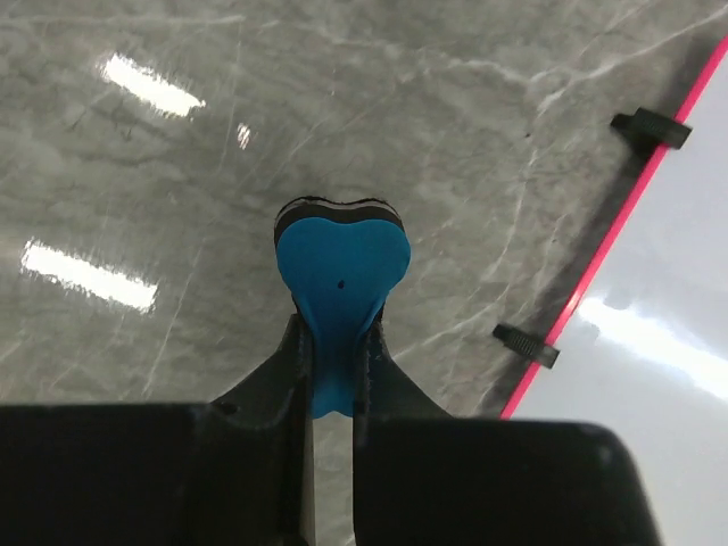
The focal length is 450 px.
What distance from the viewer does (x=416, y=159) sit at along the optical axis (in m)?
0.24

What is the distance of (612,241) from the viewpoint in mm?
266

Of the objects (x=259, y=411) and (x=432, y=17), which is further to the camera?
(x=432, y=17)

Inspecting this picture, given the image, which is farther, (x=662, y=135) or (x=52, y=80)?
(x=662, y=135)

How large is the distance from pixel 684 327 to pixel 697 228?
0.07 metres

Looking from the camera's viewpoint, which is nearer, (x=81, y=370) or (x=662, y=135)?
(x=81, y=370)

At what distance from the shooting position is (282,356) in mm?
113

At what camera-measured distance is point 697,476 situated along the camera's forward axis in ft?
0.93

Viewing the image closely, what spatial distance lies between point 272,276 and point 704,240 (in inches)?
10.58

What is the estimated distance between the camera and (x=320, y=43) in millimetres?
209

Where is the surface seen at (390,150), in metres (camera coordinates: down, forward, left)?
(-0.066, 0.235, -0.015)

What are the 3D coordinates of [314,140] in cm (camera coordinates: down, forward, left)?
(-6.7, 22.1, 2.4)

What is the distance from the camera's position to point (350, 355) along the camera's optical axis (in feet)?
0.42

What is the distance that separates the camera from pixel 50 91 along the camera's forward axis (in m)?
0.18

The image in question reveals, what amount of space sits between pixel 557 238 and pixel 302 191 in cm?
17.0

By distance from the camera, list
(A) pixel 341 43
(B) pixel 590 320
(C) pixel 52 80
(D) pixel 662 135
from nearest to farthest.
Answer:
1. (C) pixel 52 80
2. (A) pixel 341 43
3. (D) pixel 662 135
4. (B) pixel 590 320

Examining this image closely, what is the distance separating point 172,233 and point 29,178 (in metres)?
0.06

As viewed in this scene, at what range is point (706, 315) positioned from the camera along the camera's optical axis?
0.937 feet

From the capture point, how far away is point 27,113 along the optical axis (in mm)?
182

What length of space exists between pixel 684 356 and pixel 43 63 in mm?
384

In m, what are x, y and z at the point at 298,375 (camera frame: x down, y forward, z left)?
(0.022, 0.099, 0.014)

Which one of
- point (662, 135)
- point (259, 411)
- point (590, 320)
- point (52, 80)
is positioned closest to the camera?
point (259, 411)

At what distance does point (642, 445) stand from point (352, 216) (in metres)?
0.29
